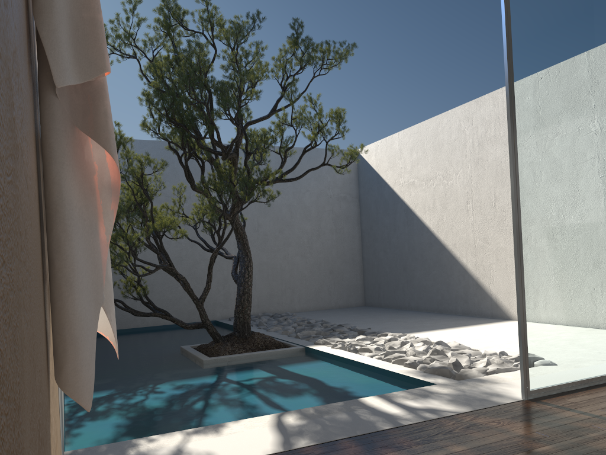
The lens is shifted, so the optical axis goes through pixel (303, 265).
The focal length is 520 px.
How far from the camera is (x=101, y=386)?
13.1 ft

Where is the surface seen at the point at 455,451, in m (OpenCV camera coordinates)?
(0.63, 0.76, 2.14)

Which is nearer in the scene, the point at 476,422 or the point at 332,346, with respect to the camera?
the point at 476,422

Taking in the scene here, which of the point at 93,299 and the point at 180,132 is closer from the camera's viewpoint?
the point at 93,299

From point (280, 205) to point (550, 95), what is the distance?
591 centimetres

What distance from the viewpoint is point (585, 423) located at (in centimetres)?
239

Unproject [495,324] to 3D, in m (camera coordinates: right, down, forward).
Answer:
(2.17, 0.67, 5.89)

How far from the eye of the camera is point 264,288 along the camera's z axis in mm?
8469

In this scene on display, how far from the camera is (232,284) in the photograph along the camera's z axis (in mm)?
8249

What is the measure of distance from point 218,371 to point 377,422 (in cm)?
204

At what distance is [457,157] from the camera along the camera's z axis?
6.93 m

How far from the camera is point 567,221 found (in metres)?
3.02

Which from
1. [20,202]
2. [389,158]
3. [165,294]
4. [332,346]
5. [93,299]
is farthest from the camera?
[389,158]

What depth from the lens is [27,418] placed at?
505 mm

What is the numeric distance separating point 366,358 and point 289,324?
2.68m

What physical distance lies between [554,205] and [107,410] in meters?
2.95

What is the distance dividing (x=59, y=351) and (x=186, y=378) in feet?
10.4

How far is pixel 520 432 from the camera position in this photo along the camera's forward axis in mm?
2329

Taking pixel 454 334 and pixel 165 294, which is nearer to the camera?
pixel 454 334

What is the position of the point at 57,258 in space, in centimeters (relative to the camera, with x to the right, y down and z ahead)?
(-50, -2, 108)

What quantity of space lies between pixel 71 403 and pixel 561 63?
3720mm

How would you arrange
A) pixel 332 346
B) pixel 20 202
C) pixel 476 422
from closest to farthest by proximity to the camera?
1. pixel 20 202
2. pixel 476 422
3. pixel 332 346

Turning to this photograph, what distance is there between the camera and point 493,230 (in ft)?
21.1
